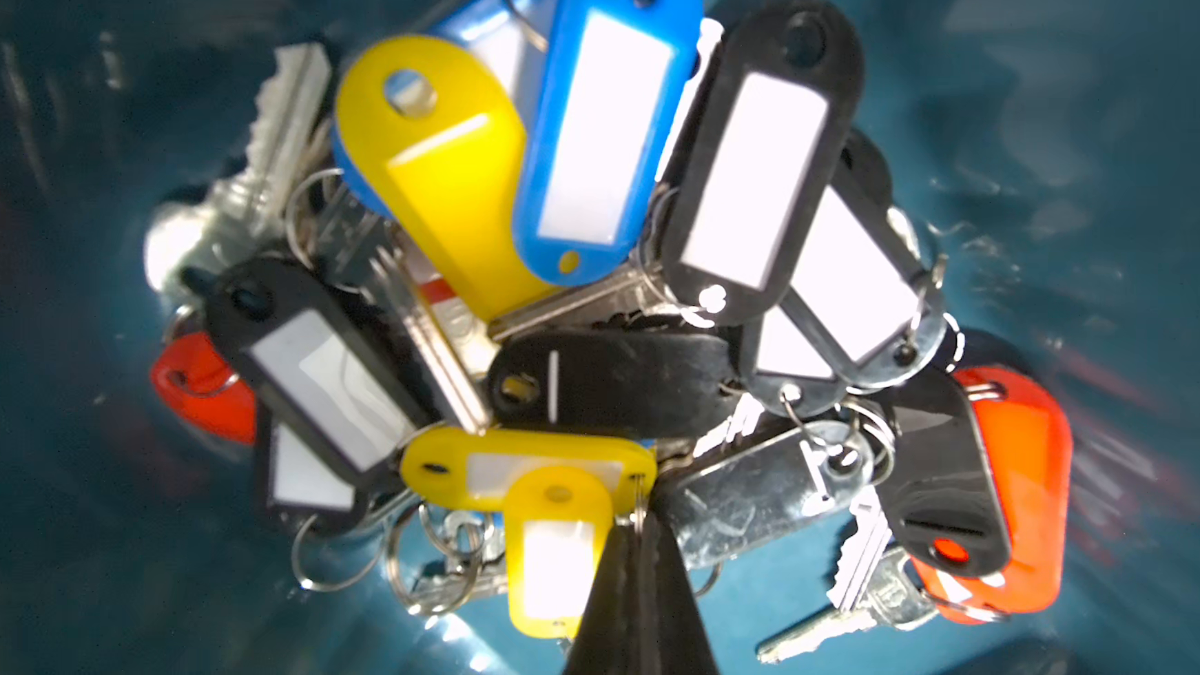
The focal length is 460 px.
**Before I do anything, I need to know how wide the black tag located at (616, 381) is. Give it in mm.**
Around 20mm.

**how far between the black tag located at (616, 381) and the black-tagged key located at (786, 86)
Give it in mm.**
Around 54mm.

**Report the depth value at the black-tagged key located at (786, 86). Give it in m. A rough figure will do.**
Around 0.07m.

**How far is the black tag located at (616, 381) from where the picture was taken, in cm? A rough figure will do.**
Around 9cm.

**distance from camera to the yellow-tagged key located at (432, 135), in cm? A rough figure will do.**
Around 6cm.

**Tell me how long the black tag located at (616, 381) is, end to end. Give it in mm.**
Around 43mm.

